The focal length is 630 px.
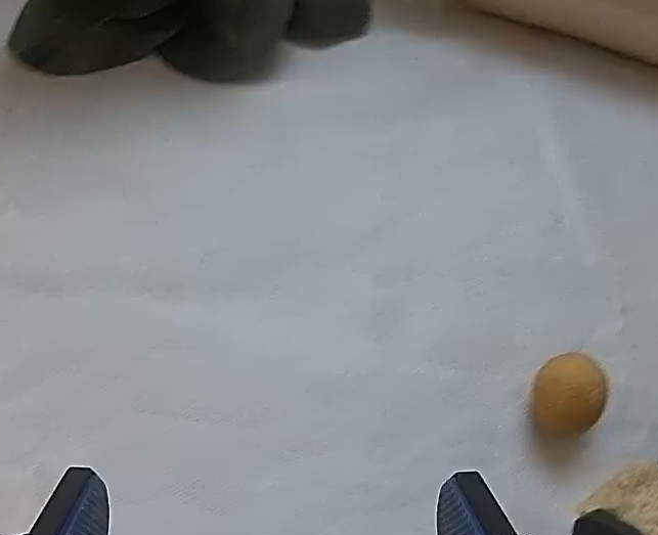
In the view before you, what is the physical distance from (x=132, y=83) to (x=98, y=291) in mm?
99

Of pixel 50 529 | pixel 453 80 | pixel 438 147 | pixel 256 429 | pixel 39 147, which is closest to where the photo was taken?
pixel 50 529

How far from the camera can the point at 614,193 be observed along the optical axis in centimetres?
24.1

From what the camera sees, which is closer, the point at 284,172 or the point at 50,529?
the point at 50,529

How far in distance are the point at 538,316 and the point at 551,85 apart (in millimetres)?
129

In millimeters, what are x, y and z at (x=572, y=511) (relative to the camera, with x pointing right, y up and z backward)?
(73, -70, -166)

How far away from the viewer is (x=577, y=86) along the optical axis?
0.278m

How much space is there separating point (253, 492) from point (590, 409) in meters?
0.099

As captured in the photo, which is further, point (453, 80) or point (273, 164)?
point (453, 80)

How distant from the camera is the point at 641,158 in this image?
0.257 metres

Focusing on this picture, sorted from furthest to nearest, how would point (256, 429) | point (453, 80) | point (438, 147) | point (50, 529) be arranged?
point (453, 80) → point (438, 147) → point (256, 429) → point (50, 529)

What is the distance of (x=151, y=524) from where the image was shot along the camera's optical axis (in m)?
0.149

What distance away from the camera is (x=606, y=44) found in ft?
0.963

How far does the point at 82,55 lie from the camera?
0.244m

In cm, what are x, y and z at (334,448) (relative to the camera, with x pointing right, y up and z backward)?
(0.2, -4.9, -16.8)

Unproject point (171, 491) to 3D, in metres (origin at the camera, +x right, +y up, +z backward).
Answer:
(-0.041, -0.059, -0.155)

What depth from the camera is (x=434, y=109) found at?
0.821 ft

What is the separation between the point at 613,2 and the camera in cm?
26.6

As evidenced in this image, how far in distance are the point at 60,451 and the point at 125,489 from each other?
0.021 meters

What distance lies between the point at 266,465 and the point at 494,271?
10.1 centimetres

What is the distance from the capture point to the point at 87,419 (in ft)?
0.531

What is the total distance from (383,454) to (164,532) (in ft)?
0.208

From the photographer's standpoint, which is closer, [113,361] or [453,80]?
[113,361]
